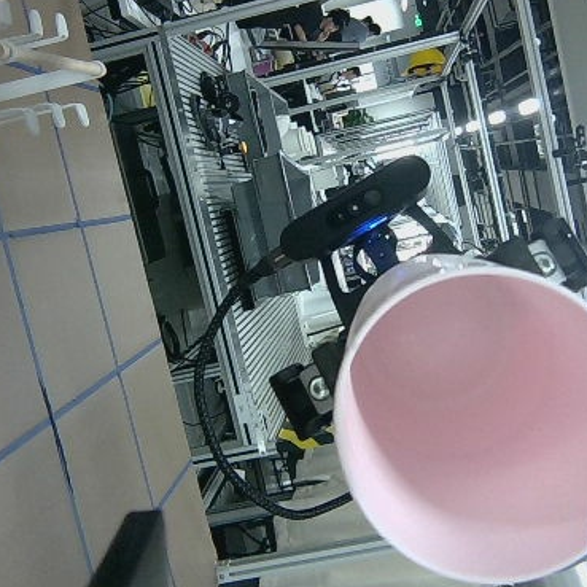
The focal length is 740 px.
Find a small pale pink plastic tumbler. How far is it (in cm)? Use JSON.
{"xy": [493, 417], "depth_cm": 29.3}
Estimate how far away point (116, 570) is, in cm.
12.2
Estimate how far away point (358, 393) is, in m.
0.307
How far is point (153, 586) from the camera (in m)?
0.136
